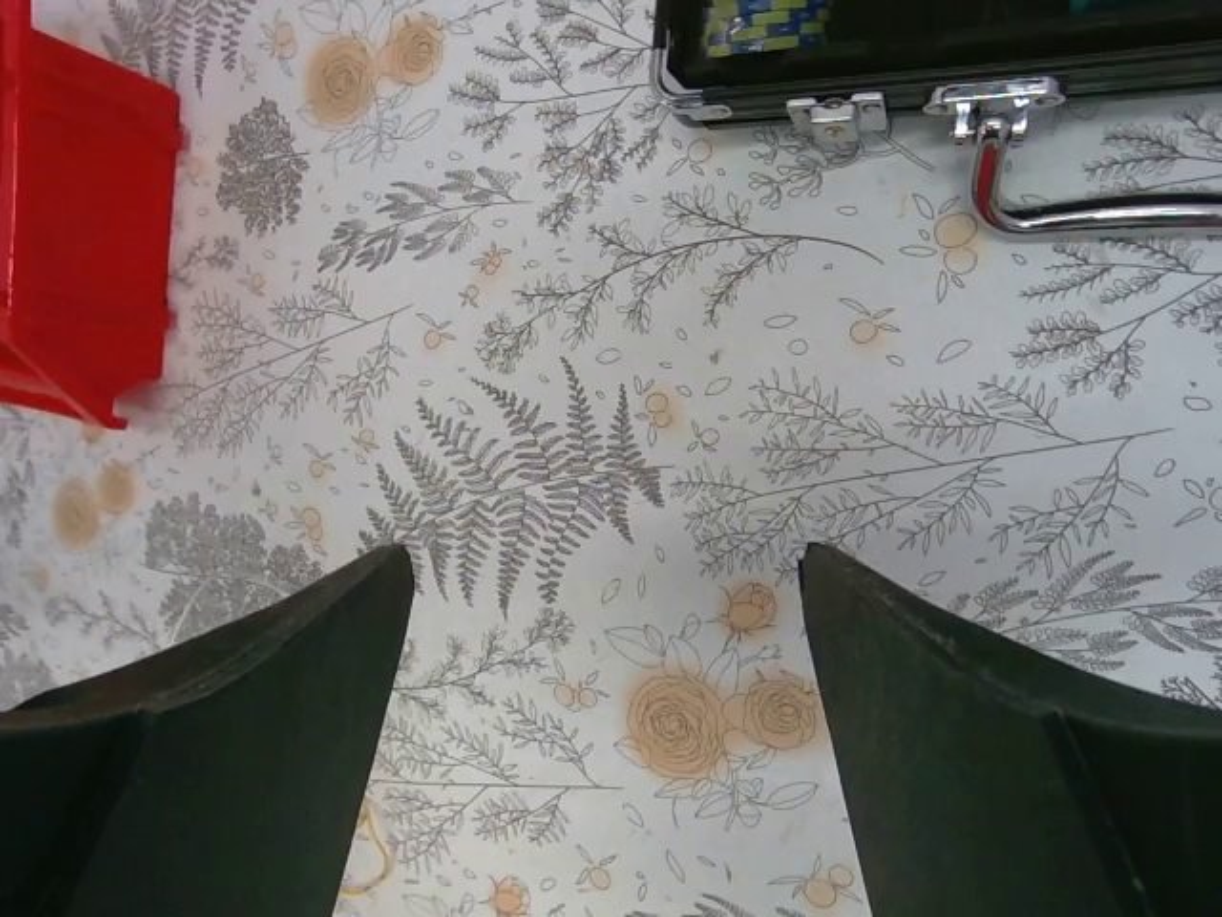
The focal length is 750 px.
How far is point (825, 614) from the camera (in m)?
0.133
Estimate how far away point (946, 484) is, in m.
0.248
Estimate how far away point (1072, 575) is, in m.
0.235
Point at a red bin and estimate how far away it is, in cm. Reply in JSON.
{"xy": [90, 134], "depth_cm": 33.4}
